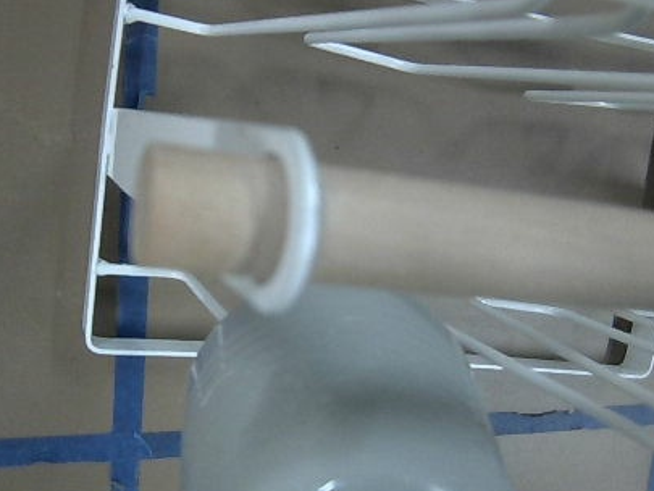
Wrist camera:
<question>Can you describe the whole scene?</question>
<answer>A white wire rack sits on a brown surface marked with strips of blue tape. A pale wooden rod passes through a white loop at the rack's left side. A smooth, rounded grey object fills the bottom centre of the view.</answer>
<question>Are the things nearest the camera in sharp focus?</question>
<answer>No, they're blurry</answer>
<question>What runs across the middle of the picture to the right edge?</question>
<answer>A pale wooden rod</answer>
<question>What distance separates the spot at x=554, y=436 from the camera? Tell me briefly.</question>
<answer>I'd estimate 12.6 inches.</answer>
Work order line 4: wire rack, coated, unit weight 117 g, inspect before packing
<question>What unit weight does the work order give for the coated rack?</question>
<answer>117 g</answer>
<question>From where the camera sits, does the spot at x=141, y=176 lie nearer than the spot at x=117, y=180?</question>
<answer>yes</answer>
<question>How far would I have to move to get from the spot at x=117, y=180 to the rod at x=486, y=244 in a straight line? Tell me briefly.</question>
<answer>That's roughly 6.5 inches.</answer>
